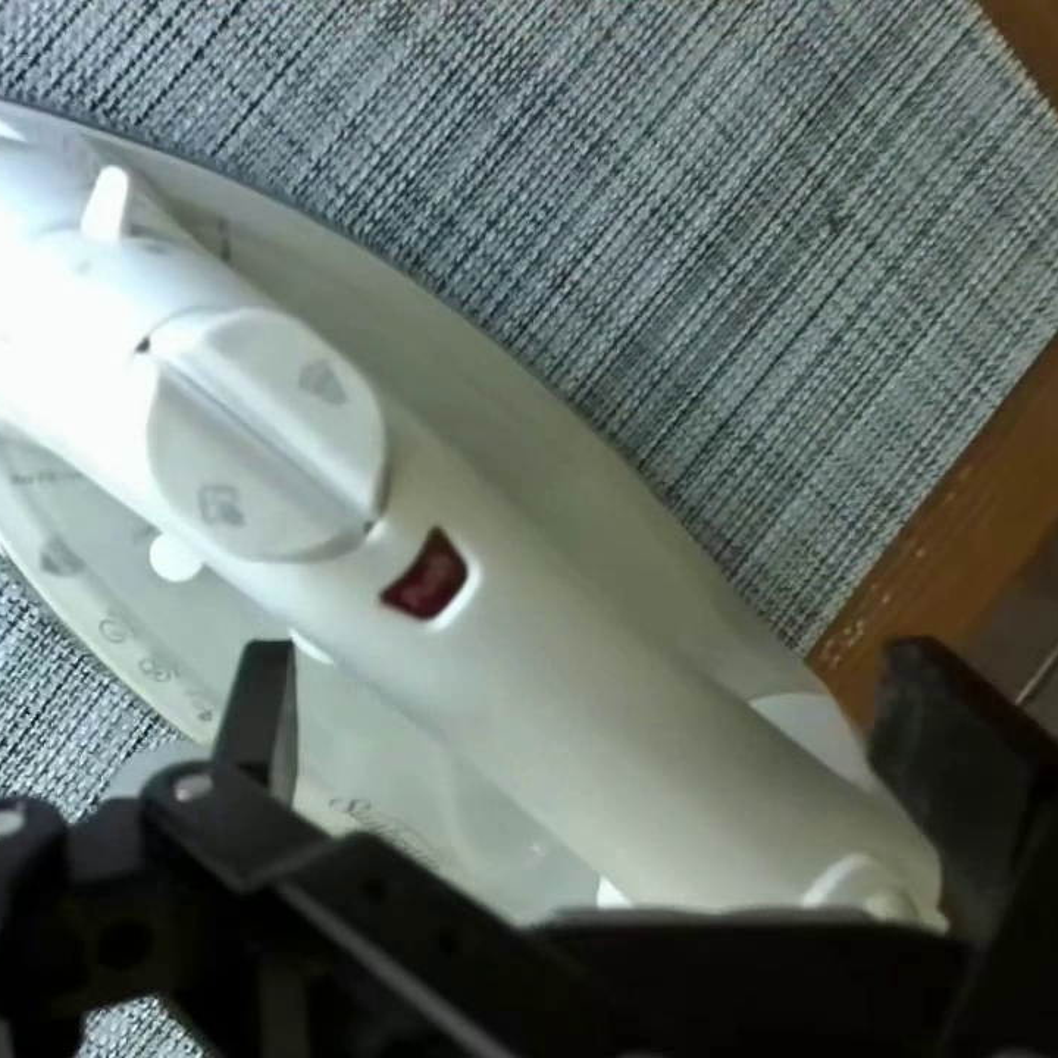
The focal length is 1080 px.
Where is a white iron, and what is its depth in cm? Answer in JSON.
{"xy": [253, 453], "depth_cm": 12.8}
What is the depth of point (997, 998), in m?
0.075
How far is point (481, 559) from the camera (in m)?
0.139
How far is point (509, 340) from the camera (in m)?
0.263
